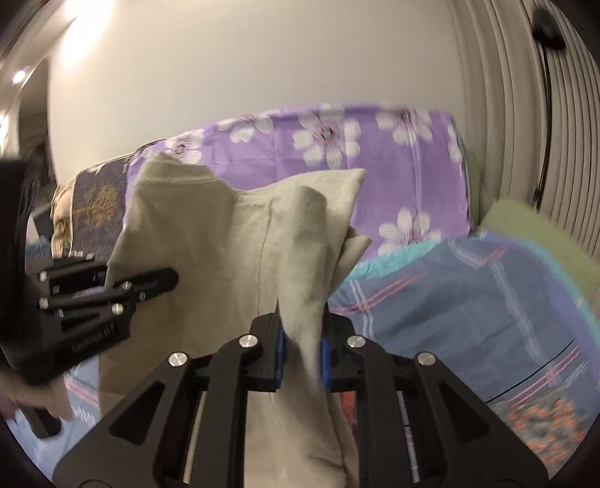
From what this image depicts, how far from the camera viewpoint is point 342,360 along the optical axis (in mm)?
73

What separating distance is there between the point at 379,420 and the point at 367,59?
1.041m

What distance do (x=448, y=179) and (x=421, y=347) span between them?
0.679 m

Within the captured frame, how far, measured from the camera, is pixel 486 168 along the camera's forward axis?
78.7cm

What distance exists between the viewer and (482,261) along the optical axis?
397 millimetres

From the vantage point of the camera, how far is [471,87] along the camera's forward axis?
2.048 ft

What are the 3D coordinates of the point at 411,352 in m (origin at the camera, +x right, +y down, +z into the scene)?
(0.195, 0.203, 0.337)

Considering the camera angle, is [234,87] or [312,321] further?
[234,87]

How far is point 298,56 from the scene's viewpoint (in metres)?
0.721

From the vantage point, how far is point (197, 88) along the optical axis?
78.4cm

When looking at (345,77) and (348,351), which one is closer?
(348,351)

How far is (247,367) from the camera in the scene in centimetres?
6.8

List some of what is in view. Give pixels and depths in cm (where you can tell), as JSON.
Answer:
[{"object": "black lamp", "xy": [547, 29]}, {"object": "beige garment", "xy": [224, 244]}, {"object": "green pillow", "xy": [532, 233]}, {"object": "orange floral garment", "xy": [543, 424]}, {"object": "blue striped bedsheet", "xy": [450, 319], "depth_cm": 34.9}]

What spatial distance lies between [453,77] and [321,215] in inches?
43.64

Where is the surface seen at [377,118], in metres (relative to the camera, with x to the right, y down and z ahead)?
(0.294, -0.456, 0.762)

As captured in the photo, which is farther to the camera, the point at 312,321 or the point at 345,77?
the point at 345,77

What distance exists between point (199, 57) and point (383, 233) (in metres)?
1.087

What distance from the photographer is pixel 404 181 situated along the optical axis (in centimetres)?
75.6
